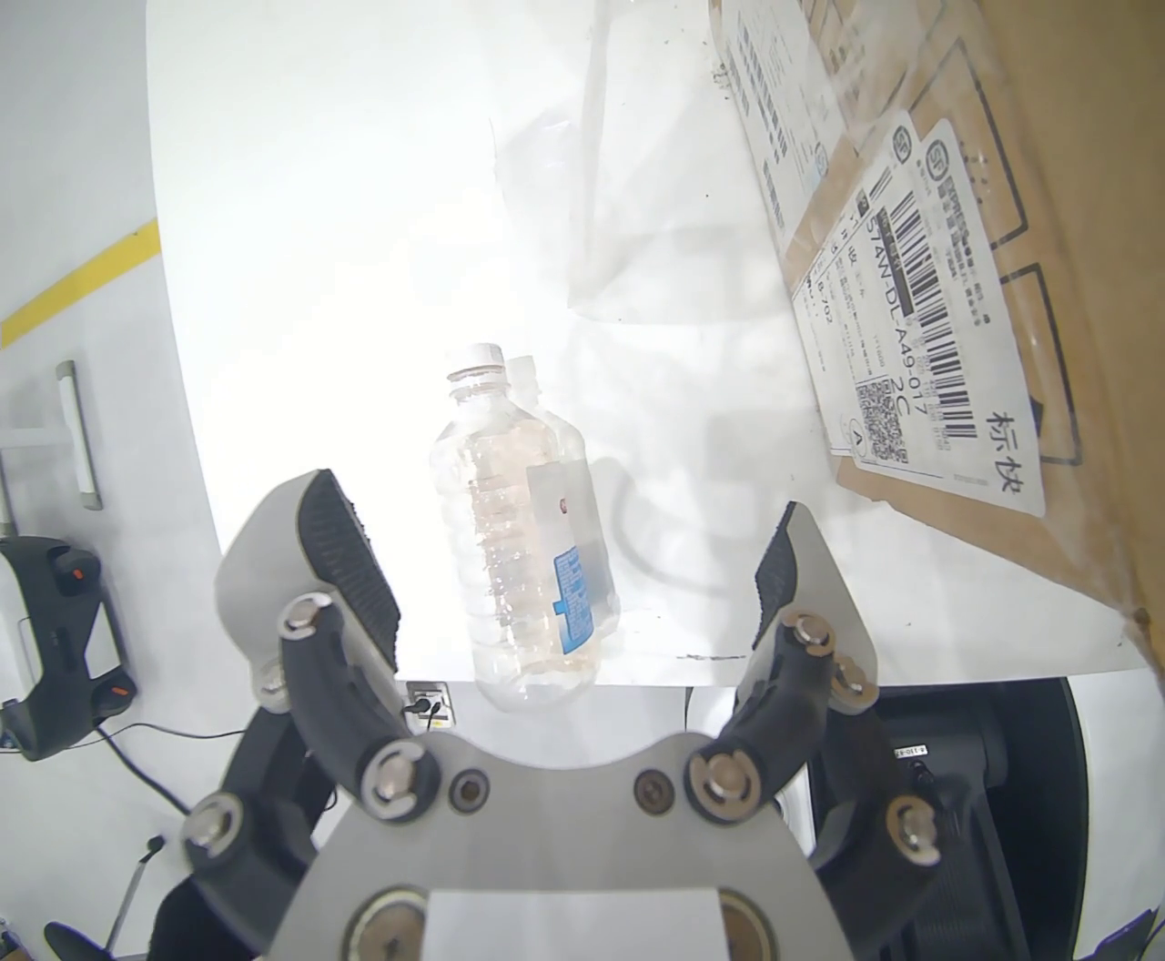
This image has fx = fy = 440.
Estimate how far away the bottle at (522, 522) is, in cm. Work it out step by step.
Physical size ~ 5.2 cm
Endpoints: (449, 538), (568, 513)
Size in pixels = sqrt((568 - 449)**2 + (538 - 513)**2) = 122 px
Distance from the camera = focal length * physical size / size in pixels = 440 * 5.2 / 122 = 18.8 cm
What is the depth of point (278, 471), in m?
0.317
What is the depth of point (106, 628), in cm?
138.2
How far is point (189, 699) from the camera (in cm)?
129.5
